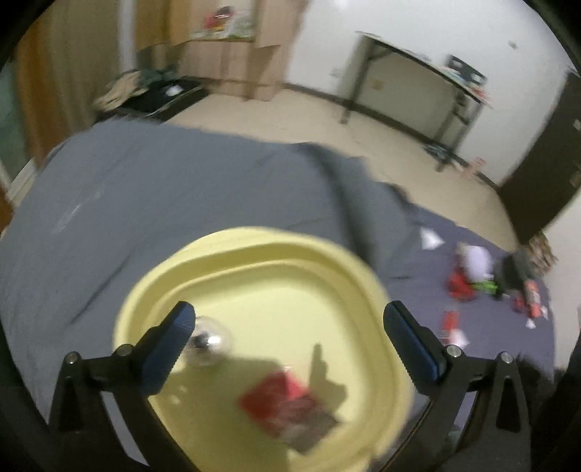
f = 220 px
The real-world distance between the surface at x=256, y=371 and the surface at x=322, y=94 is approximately 1846 millimetres.
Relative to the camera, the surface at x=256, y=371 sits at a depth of 173 millimetres.
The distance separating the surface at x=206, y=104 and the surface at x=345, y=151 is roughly 937 millimetres.
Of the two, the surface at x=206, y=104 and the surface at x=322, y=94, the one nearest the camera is the surface at x=206, y=104.
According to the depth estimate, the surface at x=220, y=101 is 1209 millimetres from the camera.
